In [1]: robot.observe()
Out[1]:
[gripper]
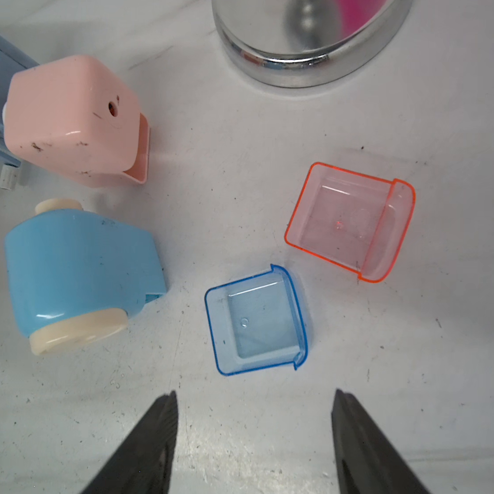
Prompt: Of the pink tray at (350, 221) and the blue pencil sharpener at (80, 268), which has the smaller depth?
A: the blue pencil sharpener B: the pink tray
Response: A

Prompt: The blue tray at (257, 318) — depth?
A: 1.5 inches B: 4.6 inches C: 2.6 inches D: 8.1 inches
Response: D

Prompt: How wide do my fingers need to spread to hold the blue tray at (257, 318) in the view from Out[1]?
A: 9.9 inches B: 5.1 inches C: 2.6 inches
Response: C

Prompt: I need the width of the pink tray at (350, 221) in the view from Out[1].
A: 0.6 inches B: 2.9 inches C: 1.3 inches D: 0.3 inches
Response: B

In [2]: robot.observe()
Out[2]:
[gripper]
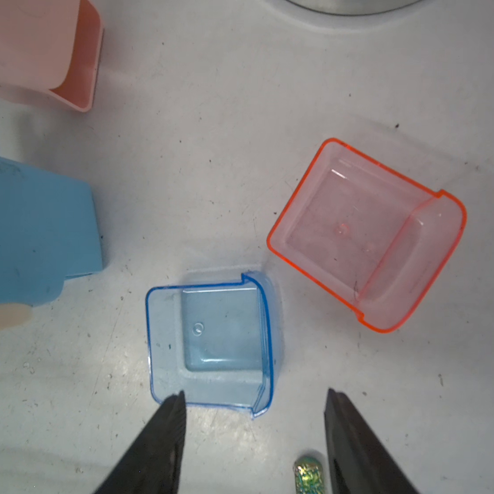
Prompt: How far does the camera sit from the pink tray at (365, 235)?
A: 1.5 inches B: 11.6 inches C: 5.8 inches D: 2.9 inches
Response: C

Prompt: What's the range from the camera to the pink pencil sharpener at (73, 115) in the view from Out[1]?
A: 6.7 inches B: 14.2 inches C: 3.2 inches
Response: A

